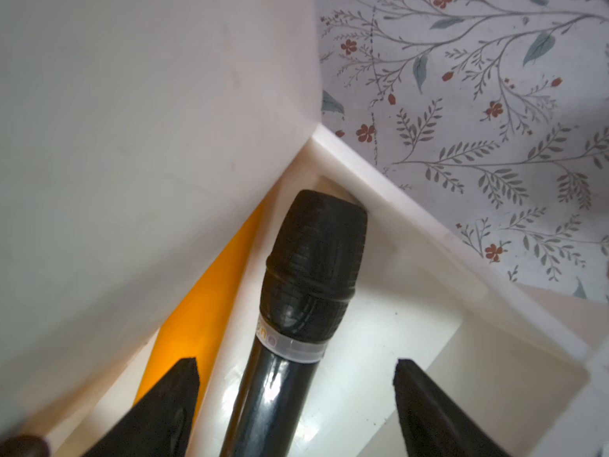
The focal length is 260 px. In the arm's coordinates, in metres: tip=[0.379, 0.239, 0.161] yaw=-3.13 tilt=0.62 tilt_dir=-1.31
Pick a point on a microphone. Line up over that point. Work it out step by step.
Microphone: pixel (309, 281)
Spot straight below the gripper: (303, 360)
Error right in the image ≈ 0.003 m
Error up in the image ≈ 0.031 m
Image right, in the arm's axes = (cos(yaw), sin(yaw)) = (cos(-3.13), sin(-3.13)) = (-1.000, -0.012)
Image up, in the arm's axes = (-sin(yaw), cos(yaw)) = (0.012, -1.000)
Move = error right × image right + error up × image up = 0.003 × (-1.000, -0.012) + 0.031 × (0.012, -1.000) = (-0.003, -0.031) m
Goal = tip + move = (0.379, 0.239) + (-0.003, -0.031) = (0.376, 0.208) m
Length of the move = √((-0.003)² + (-0.031)²) = 0.031 m
Lined up already (within 0.02 m)? 0.031 ≥ 0.02, so no
